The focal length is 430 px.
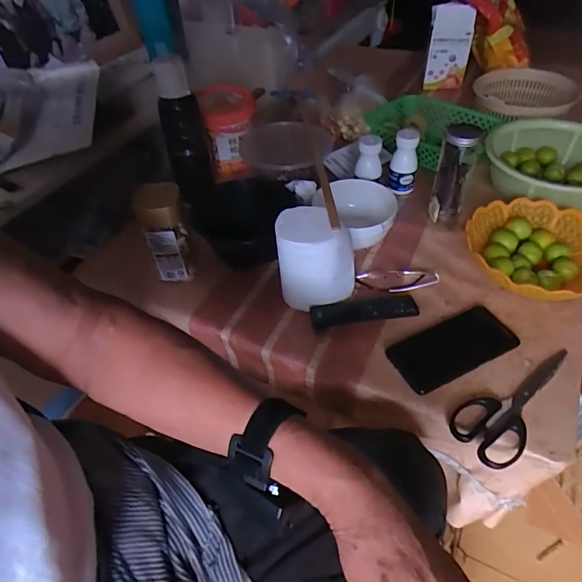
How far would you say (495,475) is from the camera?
1.660 ft

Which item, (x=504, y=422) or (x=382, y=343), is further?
(x=382, y=343)

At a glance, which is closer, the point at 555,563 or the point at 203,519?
the point at 203,519

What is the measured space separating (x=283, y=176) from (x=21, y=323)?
524 millimetres

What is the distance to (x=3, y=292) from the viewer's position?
0.278m

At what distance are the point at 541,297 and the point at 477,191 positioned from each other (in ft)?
1.019

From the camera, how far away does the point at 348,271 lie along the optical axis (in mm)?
586

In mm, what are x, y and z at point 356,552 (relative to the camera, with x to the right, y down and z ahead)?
(40, 157, 256)

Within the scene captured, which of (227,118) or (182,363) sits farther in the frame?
(227,118)

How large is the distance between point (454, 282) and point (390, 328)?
0.455ft

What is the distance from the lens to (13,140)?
66.7 cm

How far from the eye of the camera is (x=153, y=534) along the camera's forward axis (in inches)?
15.17

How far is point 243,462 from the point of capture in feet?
1.015

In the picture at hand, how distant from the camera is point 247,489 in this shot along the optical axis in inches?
13.18

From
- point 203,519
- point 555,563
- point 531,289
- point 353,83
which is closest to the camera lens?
point 203,519

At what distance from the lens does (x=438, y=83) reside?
111.2 cm

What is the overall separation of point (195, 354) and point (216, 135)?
59.8 cm

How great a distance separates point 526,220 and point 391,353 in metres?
0.336

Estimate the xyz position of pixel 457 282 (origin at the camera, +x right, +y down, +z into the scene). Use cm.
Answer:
(24.8, -1.2, 63.8)

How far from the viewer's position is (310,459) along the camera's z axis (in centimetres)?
28.6

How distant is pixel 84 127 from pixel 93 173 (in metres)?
0.109

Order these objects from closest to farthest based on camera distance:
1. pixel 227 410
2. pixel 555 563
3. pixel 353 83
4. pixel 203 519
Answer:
pixel 227 410
pixel 203 519
pixel 555 563
pixel 353 83

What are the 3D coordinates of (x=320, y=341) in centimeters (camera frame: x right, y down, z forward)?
(4.0, 6.9, 57.7)
